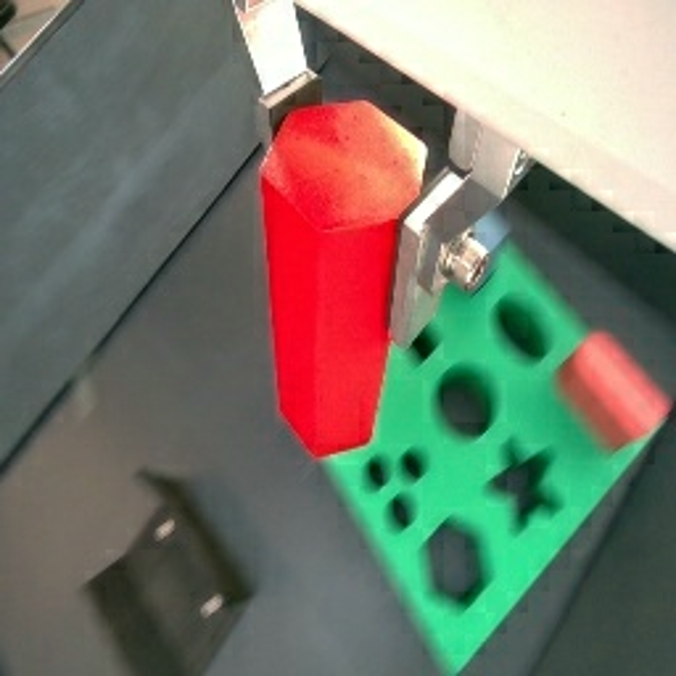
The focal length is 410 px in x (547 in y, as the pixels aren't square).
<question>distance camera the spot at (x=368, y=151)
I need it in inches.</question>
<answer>Close to 5.1 inches.</answer>
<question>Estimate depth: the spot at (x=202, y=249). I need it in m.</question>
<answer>Looks like 0.510 metres.</answer>
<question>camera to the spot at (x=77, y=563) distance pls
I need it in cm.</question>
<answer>Close to 43.0 centimetres.</answer>
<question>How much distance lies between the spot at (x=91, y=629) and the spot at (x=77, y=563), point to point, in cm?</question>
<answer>approx 5.3 centimetres</answer>
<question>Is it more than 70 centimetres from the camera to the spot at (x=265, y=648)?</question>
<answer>No</answer>
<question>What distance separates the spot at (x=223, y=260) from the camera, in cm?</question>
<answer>Estimated at 50.2 centimetres.</answer>
